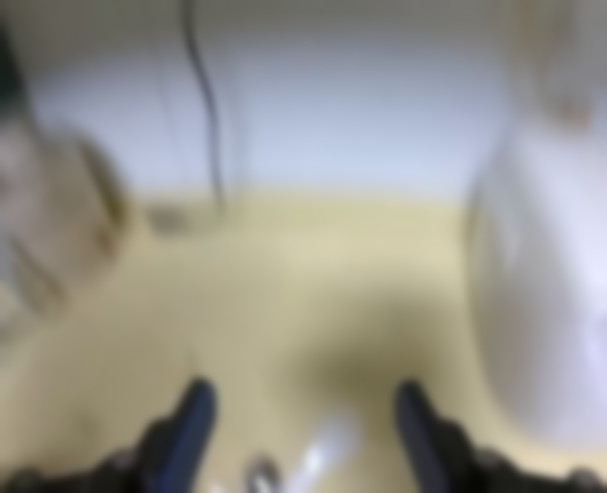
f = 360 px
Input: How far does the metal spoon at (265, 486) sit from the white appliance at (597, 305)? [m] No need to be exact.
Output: 0.28
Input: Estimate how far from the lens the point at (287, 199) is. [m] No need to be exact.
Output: 0.48
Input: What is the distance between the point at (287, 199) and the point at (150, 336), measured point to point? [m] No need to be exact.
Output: 0.24
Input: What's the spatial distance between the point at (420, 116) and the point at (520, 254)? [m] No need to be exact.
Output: 0.20
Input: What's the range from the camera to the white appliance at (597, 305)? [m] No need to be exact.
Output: 0.16
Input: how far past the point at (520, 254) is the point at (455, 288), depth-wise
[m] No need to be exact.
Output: 0.14
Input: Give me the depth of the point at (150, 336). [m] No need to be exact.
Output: 0.37
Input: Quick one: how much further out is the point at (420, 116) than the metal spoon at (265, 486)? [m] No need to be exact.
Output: 0.13
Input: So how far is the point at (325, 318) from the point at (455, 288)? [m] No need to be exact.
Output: 0.15
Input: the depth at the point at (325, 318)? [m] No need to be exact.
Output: 0.37
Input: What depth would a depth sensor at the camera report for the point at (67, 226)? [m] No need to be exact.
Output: 0.38
